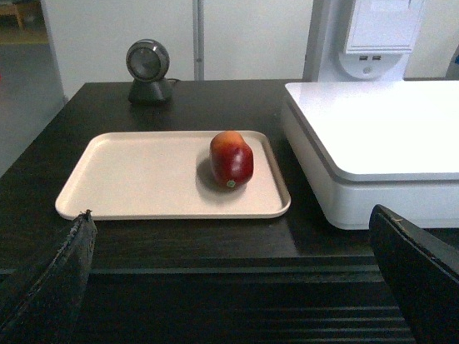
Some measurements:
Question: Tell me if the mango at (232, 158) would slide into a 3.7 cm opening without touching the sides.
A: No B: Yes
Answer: A: No

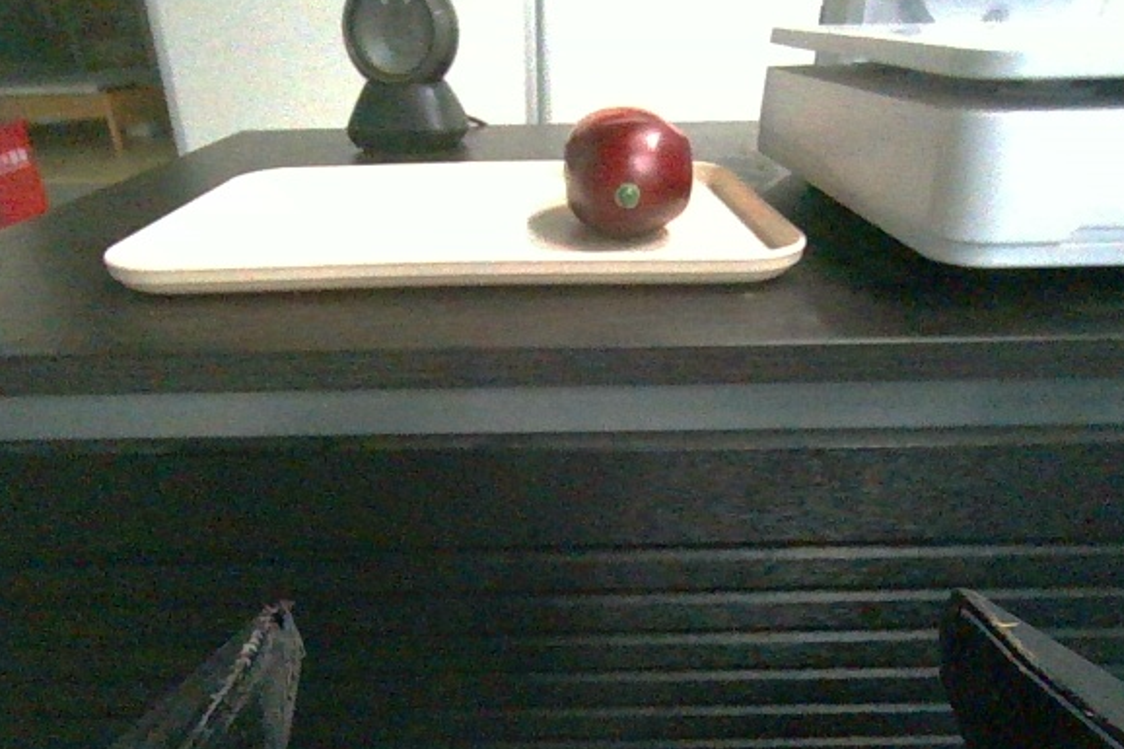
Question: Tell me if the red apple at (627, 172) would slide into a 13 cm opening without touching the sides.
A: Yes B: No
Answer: A: Yes

